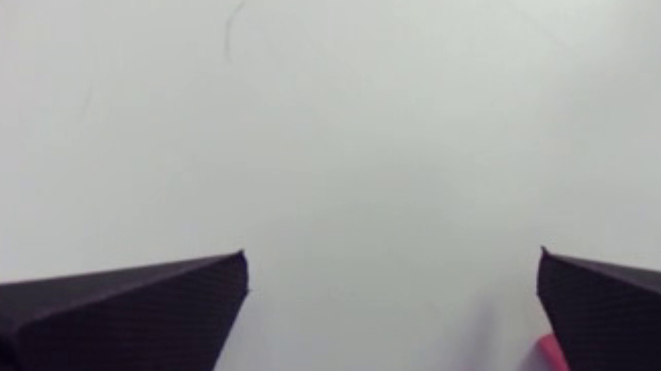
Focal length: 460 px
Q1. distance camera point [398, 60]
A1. It's 13.7 cm away.

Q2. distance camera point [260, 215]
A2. It's 14.4 cm away.

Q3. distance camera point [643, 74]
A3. It's 12.3 cm away.

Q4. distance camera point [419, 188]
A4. It's 13.6 cm away.

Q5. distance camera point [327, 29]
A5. It's 14.1 cm away.

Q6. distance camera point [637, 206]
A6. It's 12.4 cm away.

